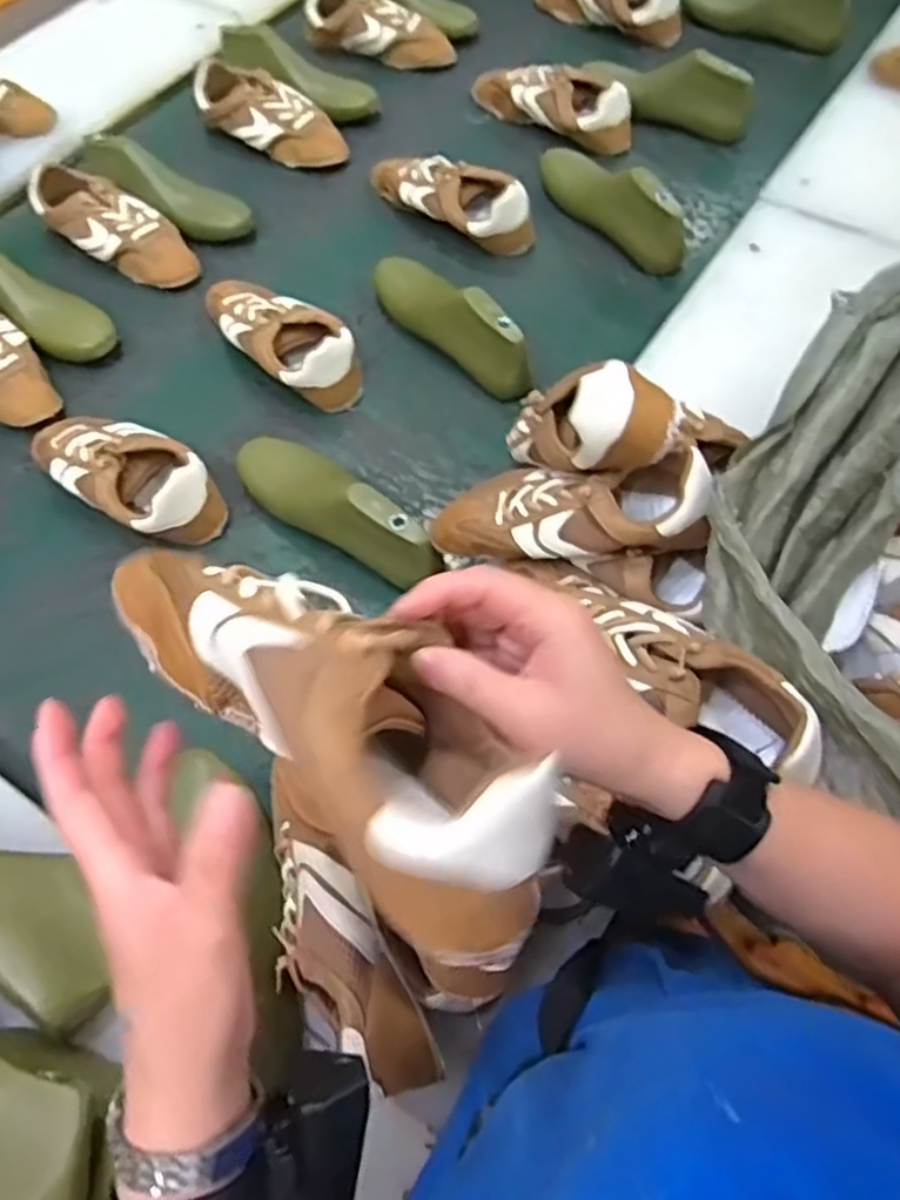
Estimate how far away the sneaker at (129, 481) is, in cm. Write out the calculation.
Edges: (37, 432), (227, 527)
True size parallel to the image plane ≈ 21.6 cm
Size in the image = √((227 - 37)² + (527 - 432)²) = 212 px
Focal length ≈ 790 px
Distance from the camera = focal length · true size / size in the image = 790 · 21.6 / 212 = 80.5 cm
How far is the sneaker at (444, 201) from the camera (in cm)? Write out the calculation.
Edges: (376, 164), (535, 241)
True size parallel to the image plane ≈ 22.3 cm
Size in the image = √((535 - 376)² + (241 - 164)²) = 177 px
Distance from the camera = focal length · true size / size in the image = 790 · 22.3 / 177 = 99.5 cm
